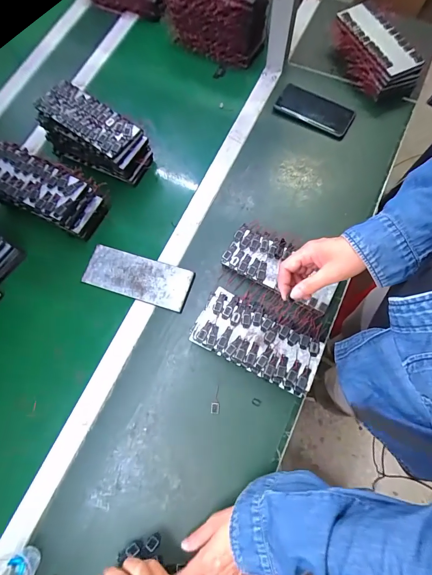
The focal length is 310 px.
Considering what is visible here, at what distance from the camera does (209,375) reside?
539 mm

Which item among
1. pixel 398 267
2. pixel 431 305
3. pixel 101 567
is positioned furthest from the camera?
pixel 101 567

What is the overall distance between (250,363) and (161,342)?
162 millimetres

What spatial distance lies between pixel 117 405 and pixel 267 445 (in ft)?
0.828

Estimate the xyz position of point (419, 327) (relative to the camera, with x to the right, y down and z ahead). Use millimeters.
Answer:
(157, 31, 243)

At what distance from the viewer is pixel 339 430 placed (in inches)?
44.57

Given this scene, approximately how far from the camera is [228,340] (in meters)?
0.513

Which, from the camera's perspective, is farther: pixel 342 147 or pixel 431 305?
pixel 342 147

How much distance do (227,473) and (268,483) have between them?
0.087m

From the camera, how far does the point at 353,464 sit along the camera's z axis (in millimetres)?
1089

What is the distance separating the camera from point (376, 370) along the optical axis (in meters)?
0.427

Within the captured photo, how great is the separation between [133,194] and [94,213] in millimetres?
110

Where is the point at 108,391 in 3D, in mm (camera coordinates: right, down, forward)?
(-184, 177, 535)

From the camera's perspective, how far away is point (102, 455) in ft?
1.654

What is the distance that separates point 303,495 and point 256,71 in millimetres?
904

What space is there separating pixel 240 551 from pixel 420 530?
0.734 feet

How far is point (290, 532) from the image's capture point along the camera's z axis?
35.8 centimetres

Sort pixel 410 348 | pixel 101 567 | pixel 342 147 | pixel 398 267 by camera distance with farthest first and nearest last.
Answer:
pixel 342 147 → pixel 101 567 → pixel 398 267 → pixel 410 348

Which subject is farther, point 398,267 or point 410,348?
point 398,267

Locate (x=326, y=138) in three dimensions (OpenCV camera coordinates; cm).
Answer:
(23.4, -31.5, 66.5)

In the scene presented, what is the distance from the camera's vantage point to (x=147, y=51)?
788mm

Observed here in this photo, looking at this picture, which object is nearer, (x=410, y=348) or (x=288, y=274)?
(x=410, y=348)

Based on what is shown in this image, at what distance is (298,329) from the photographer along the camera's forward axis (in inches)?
20.10
